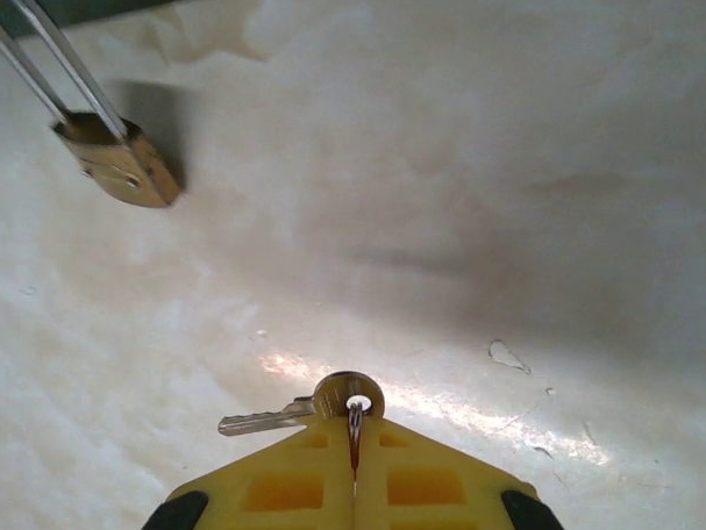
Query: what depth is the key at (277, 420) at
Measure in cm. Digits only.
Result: 12.0
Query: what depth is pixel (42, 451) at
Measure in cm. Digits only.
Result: 19.5
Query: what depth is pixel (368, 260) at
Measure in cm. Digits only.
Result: 13.1
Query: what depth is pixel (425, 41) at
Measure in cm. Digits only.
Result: 11.5
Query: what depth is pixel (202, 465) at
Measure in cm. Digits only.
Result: 16.5
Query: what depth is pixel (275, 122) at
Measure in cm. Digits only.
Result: 13.3
